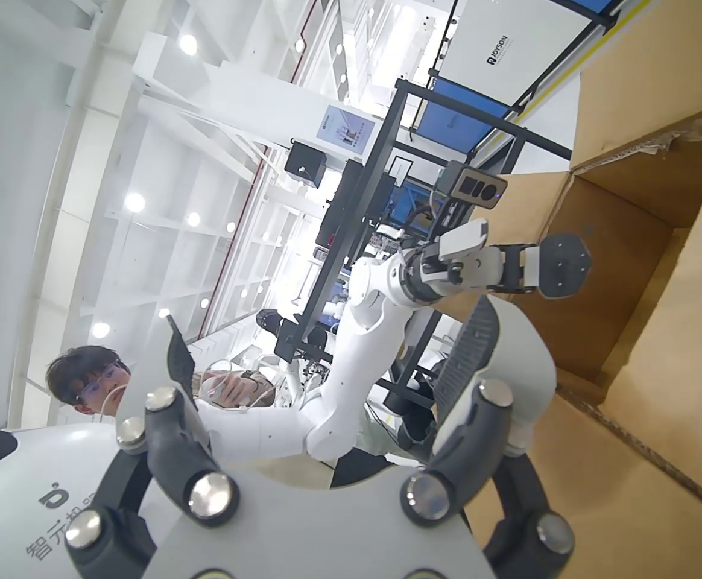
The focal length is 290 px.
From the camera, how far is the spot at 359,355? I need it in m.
0.43
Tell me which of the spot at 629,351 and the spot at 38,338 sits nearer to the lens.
spot at 629,351
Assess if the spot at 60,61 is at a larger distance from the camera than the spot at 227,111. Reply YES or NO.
NO
